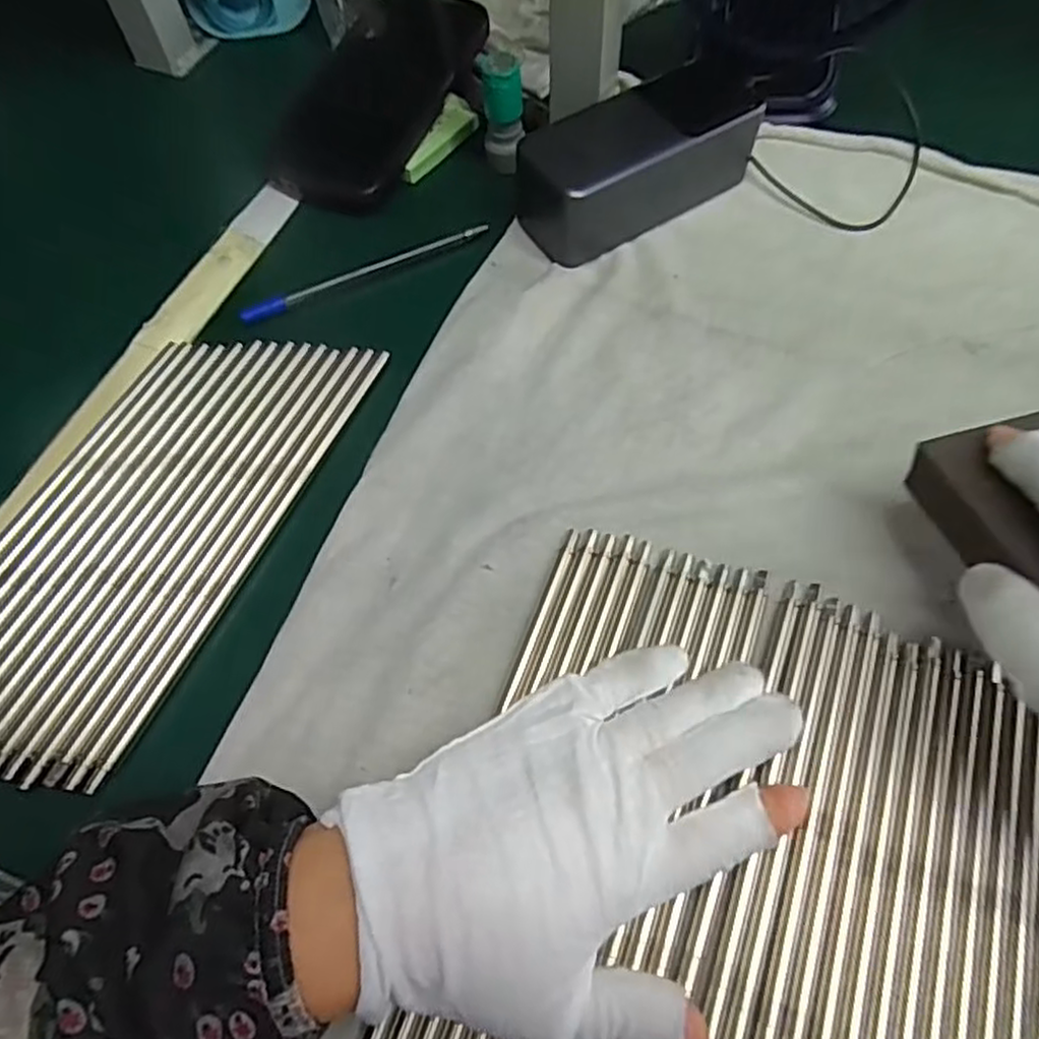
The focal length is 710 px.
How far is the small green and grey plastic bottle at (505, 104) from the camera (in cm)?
40.4
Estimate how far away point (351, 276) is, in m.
0.386
